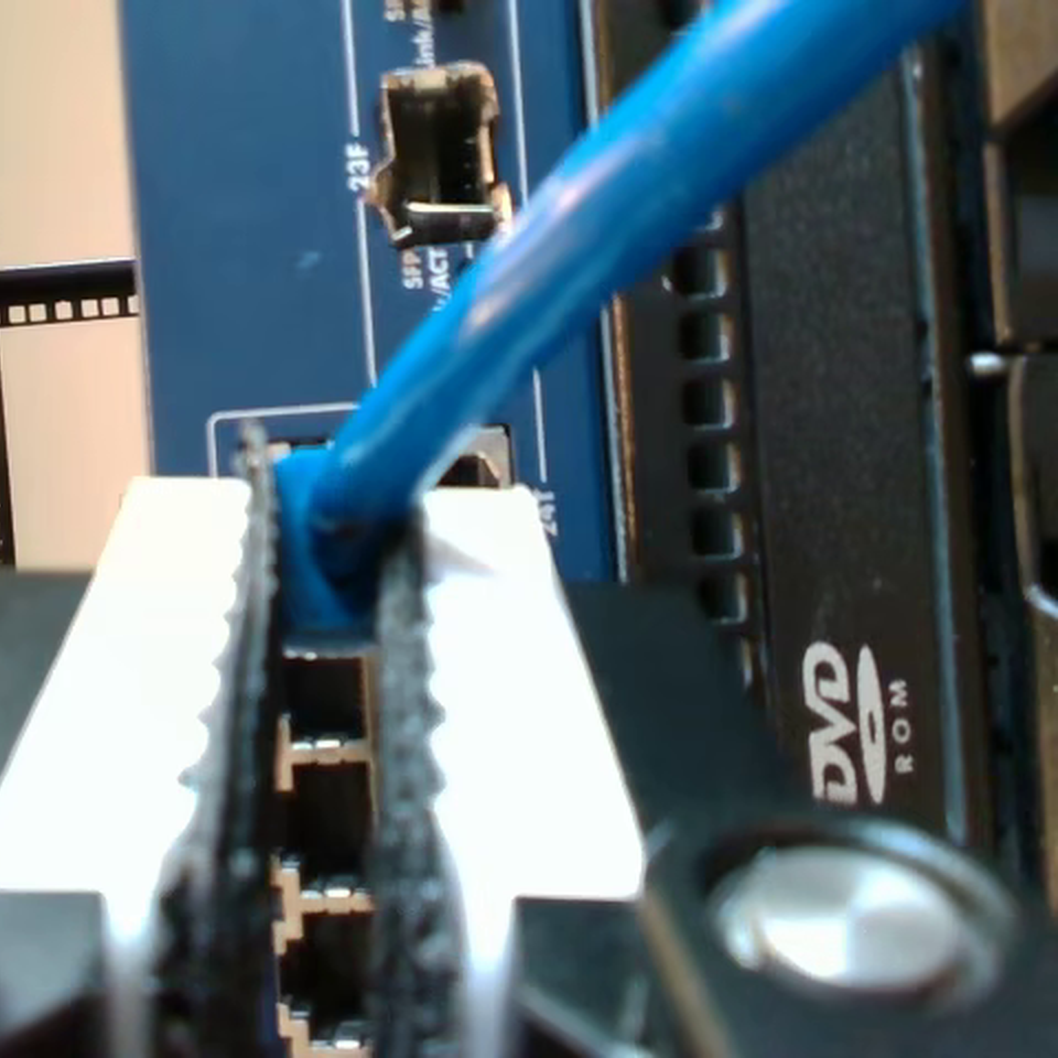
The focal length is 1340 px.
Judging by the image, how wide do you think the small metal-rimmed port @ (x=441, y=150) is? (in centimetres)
My estimate is 1.2 centimetres.

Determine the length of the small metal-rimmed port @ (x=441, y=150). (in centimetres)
1.7 centimetres.

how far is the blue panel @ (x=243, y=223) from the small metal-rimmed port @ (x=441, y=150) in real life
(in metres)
About 0.021 metres, straight-line.

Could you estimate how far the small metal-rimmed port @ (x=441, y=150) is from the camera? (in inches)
Close to 5.3 inches.

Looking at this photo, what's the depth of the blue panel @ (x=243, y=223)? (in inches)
The depth is 5.3 inches.

